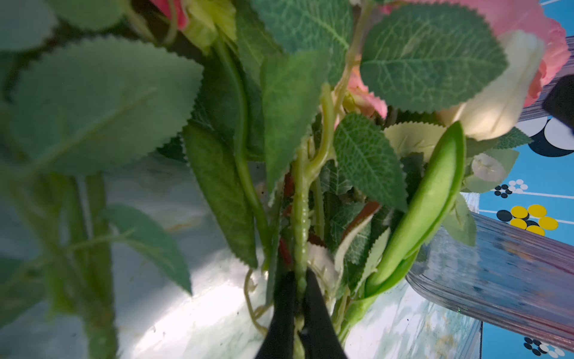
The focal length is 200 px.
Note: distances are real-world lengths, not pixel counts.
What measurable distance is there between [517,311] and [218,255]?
0.794ft

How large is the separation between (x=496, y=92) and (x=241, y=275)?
0.492 feet

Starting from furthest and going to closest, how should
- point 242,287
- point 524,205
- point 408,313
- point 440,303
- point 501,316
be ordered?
1. point 524,205
2. point 408,313
3. point 440,303
4. point 501,316
5. point 242,287

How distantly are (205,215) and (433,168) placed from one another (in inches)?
4.55

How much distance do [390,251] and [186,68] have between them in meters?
0.126

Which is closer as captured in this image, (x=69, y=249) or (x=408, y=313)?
(x=69, y=249)

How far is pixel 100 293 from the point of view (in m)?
0.076

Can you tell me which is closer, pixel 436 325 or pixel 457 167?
pixel 457 167

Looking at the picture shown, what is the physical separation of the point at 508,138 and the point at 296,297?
0.666 feet

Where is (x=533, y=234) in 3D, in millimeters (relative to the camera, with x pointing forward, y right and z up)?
(176, 209, -55)

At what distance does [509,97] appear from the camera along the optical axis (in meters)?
0.088

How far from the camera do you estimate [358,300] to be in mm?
125

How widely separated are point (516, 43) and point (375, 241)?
0.105 metres

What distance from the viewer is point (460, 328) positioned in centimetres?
42.8

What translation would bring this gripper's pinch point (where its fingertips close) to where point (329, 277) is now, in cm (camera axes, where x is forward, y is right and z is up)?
(0.5, 1.7, 0.0)

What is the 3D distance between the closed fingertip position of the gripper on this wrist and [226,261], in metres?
0.040

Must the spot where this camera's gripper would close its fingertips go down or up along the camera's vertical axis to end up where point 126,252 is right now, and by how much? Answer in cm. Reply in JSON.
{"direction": "up", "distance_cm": 1.9}

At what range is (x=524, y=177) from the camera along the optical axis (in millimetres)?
477

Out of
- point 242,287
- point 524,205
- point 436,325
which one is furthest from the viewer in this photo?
point 524,205

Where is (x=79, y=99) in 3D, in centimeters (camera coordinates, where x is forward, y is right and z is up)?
(4.6, -5.0, 1.5)

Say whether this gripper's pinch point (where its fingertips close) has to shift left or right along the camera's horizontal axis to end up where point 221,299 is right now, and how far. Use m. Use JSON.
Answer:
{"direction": "left", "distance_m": 0.040}

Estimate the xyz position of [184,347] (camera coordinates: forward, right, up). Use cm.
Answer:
(9.6, -5.4, -8.0)

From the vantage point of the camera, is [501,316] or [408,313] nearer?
[501,316]

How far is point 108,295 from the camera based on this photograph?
7.8 centimetres

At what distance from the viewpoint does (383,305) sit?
0.713 ft

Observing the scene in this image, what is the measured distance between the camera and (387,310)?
22.3 cm

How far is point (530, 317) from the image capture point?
0.161 metres
